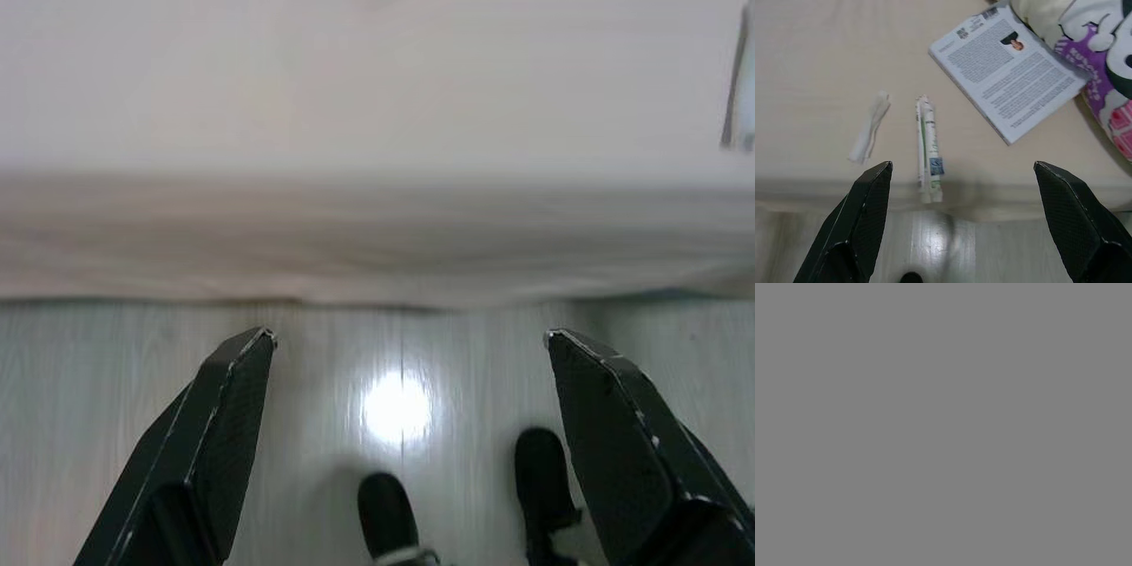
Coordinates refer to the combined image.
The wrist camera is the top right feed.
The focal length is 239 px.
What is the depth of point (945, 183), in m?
0.337
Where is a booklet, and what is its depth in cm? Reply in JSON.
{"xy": [1008, 70], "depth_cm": 36.4}
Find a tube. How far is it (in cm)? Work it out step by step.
Pixel: (927, 152)
Endpoints: (927, 98), (932, 202)
Apparent size = √((932 − 927)² + (202 − 98)²) = 104 px
Real size ≈ 15.2 cm
Depth = focal length × real size ÷ apparent size = 239 × 15.2 ÷ 104 = 34.9 cm
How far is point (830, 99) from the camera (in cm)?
37.5
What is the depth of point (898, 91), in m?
0.375
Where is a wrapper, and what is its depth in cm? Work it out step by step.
Pixel: (870, 128)
Endpoints: (856, 162), (887, 93)
Apparent size = √((887 − 856)² + (162 − 93)²) = 76 px
Real size ≈ 11.5 cm
Depth = focal length × real size ÷ apparent size = 239 × 11.5 ÷ 76 = 36.2 cm
